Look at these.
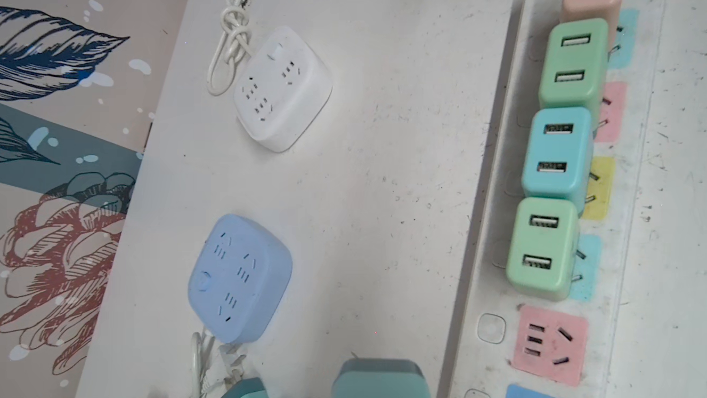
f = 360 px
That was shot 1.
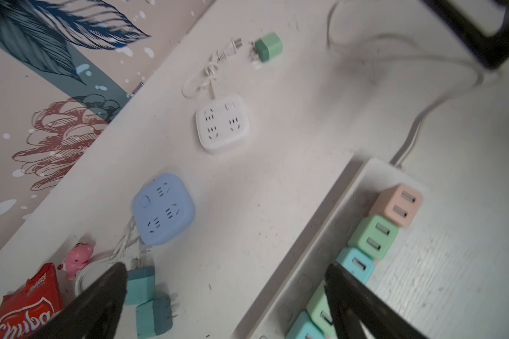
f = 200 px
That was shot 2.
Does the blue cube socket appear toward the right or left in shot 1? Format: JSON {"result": "right"}
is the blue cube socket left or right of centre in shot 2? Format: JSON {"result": "left"}
